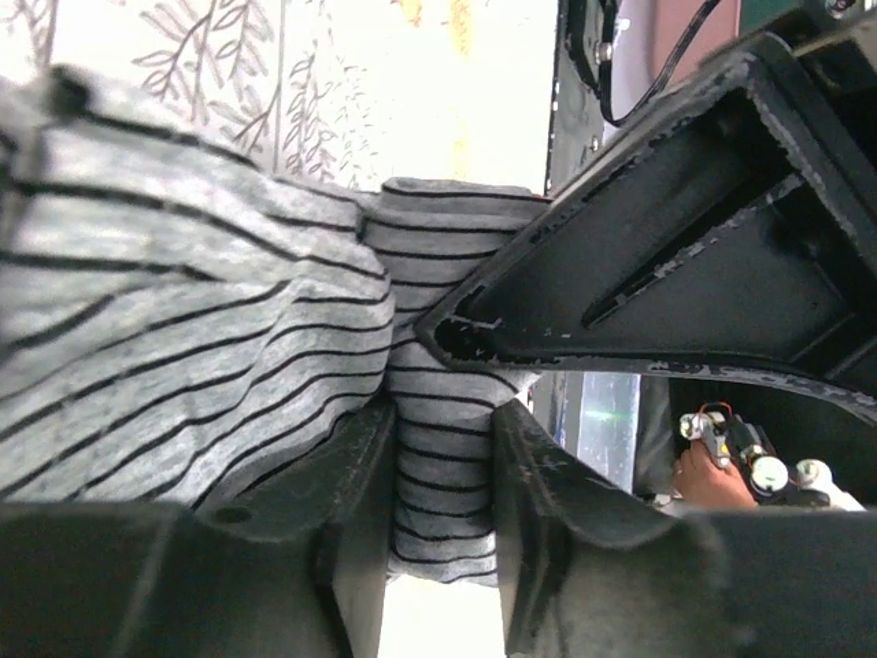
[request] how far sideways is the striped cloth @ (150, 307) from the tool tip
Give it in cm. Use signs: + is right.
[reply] -3.9
